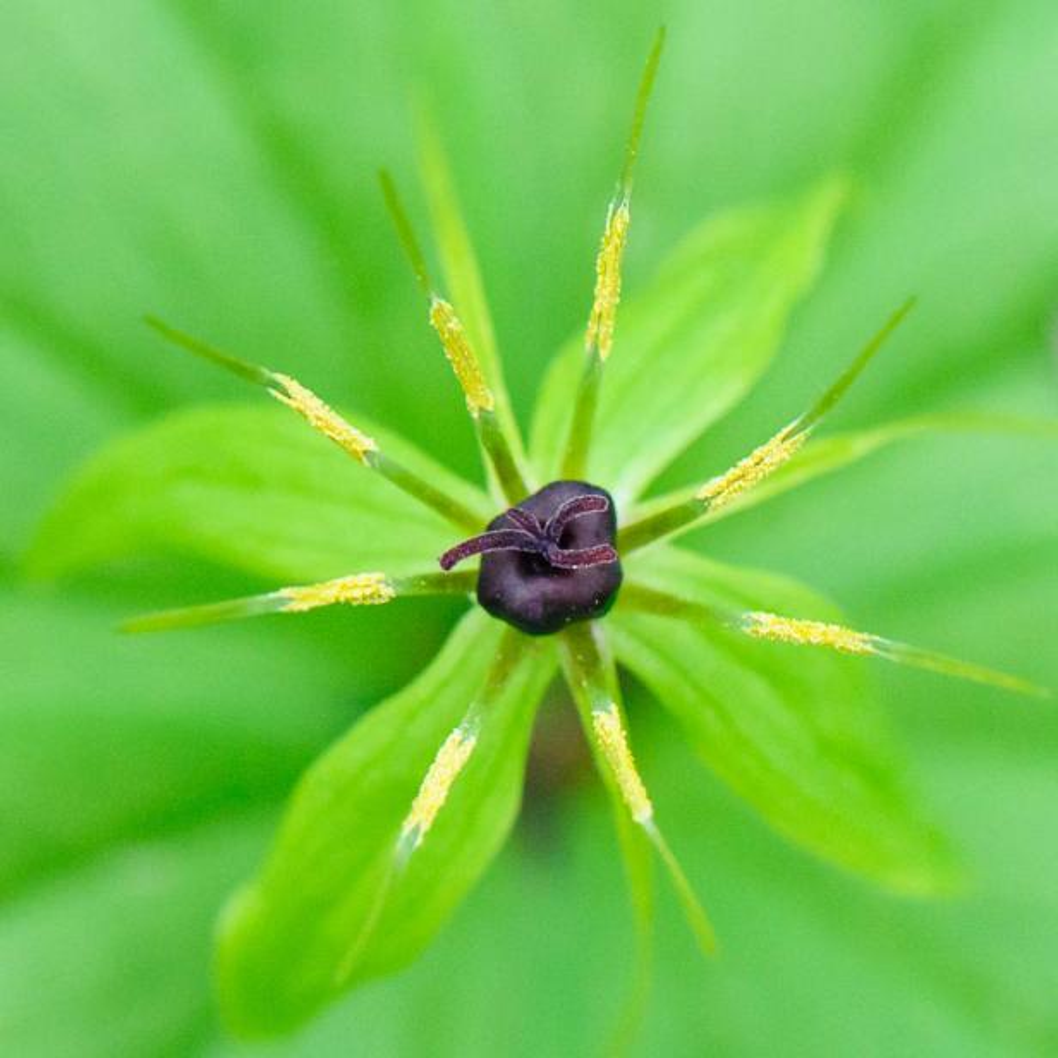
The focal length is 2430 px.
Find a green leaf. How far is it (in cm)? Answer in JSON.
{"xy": [246, 502], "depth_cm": 14.5}
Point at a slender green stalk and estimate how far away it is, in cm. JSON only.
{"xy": [607, 282], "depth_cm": 12.7}
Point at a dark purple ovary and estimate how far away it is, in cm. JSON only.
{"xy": [548, 559], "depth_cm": 12.2}
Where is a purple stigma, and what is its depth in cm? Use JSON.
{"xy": [538, 538], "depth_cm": 12.3}
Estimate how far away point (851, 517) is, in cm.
18.5
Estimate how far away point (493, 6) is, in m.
0.175
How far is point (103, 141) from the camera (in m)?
0.169
